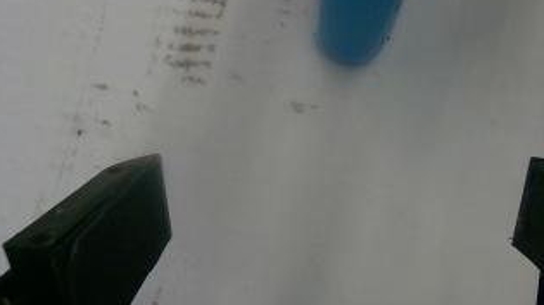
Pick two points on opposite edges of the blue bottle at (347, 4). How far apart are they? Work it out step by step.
Physical size ≈ 3.9 cm
Edge pixels: (321, 2), (398, 8)
Size in the image = √((398 − 321)² + (8 − 2)²) = 77 px
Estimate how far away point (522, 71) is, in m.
0.243
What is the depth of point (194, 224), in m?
0.225
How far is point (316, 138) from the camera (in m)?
0.234
